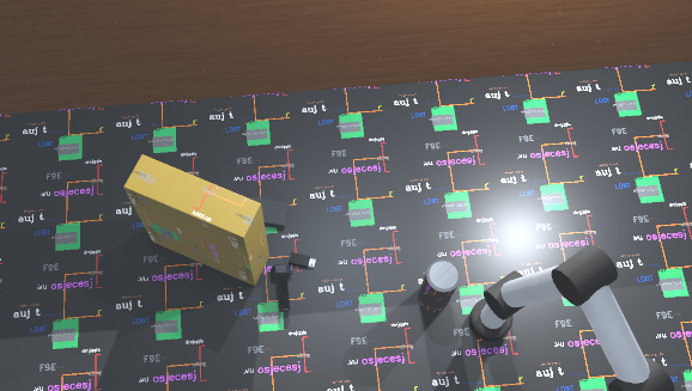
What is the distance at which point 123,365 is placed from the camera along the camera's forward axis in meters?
1.452

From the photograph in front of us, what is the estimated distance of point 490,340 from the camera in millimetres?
1473

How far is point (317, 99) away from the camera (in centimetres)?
164.4

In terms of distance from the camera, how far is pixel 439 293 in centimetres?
139.2

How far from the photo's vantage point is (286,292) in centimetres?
148.5

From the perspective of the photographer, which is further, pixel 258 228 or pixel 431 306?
pixel 431 306

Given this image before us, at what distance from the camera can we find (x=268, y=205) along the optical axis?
154.1 cm

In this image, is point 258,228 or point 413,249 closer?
point 258,228

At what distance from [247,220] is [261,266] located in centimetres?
22.8

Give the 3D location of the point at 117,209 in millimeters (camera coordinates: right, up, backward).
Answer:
(-405, -26, -1552)

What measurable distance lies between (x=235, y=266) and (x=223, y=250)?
0.066 m

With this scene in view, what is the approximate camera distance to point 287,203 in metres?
1.543

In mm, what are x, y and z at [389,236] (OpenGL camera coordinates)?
(76, -71, -1550)

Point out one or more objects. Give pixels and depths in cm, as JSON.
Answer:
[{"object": "can", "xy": [438, 285], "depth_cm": 138.1}, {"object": "box", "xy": [273, 212], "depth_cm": 153.7}, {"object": "bolt", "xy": [281, 285], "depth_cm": 148.6}]

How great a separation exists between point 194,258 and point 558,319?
62.5 centimetres

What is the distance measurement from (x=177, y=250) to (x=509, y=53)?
84.9 centimetres

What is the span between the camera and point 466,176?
1596mm
